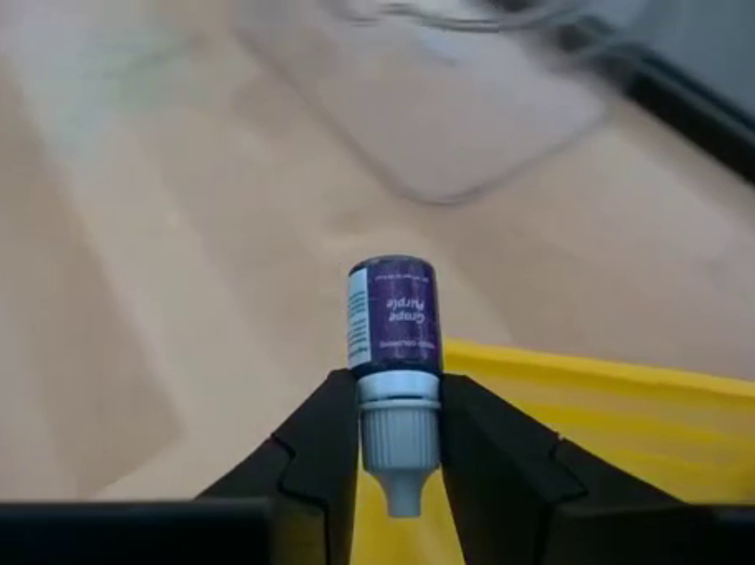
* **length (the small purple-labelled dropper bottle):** 0.047 meters.
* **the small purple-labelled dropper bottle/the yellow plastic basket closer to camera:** The small purple-labelled dropper bottle.
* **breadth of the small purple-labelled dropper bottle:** 0.014 meters.
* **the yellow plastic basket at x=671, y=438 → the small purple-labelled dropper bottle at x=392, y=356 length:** 0.138 meters.
